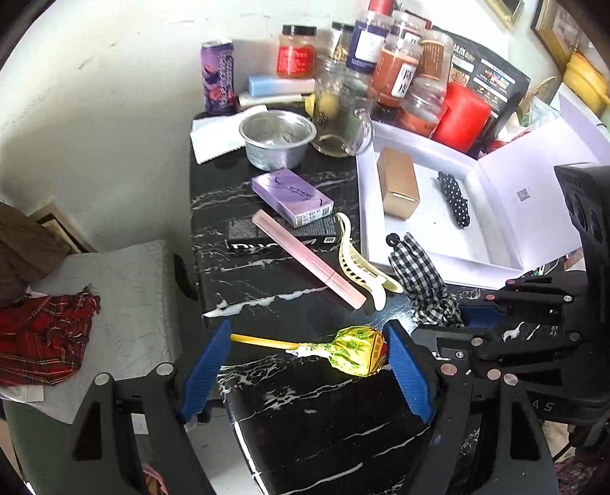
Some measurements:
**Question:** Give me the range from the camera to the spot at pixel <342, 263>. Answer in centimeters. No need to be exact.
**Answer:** Approximately 23 cm.

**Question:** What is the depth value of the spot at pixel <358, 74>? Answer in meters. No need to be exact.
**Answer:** Approximately 0.31 m.

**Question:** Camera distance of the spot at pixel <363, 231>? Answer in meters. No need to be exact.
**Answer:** Approximately 0.27 m.

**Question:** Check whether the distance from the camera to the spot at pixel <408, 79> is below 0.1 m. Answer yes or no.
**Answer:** No.

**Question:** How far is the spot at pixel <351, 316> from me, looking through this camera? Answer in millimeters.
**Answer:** Approximately 218 mm.

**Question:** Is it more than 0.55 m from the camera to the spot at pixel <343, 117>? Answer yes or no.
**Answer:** No.

